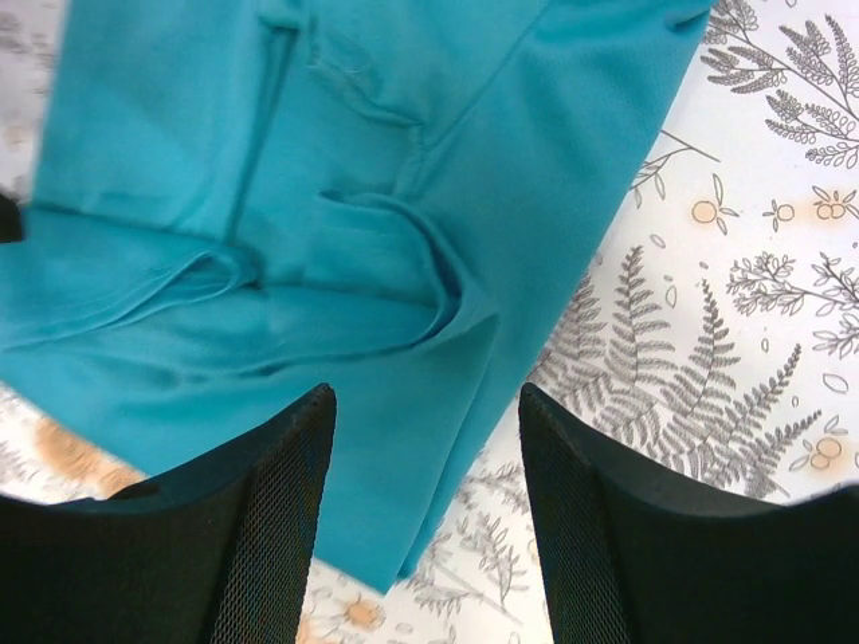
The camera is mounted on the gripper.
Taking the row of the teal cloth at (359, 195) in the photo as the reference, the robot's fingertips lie below it.
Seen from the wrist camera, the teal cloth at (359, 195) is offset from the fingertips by 0.027 m to the left.
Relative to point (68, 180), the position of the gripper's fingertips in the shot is lower.
